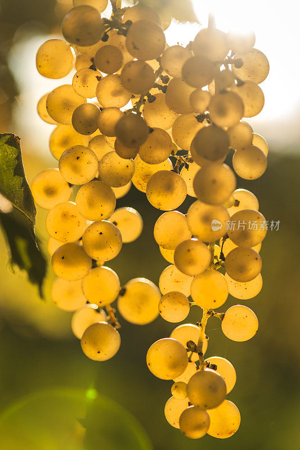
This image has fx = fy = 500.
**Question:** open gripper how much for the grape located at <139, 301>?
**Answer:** 1.6 centimetres.

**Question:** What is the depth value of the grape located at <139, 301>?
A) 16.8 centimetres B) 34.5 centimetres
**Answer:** A

